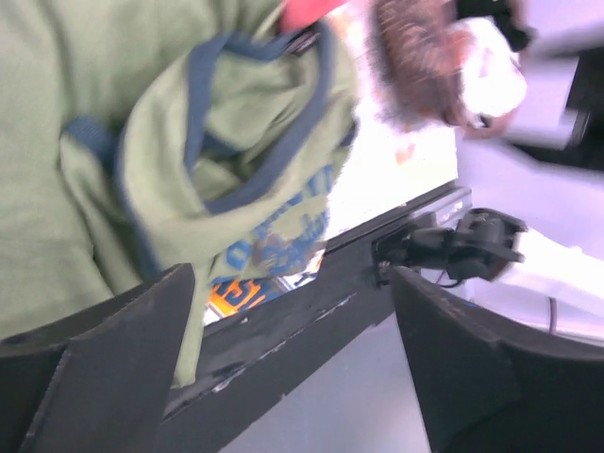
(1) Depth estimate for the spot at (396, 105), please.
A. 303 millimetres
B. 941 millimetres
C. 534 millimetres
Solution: C
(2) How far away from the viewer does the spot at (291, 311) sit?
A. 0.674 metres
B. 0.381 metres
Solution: B
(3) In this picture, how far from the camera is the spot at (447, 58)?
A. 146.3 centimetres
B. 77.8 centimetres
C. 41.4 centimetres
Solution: C
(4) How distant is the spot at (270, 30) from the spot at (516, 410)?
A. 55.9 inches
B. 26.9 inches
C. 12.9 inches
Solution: C
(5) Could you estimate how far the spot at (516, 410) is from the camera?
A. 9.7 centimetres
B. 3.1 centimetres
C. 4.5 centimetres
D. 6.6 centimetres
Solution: D
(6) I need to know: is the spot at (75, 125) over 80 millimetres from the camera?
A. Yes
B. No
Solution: A
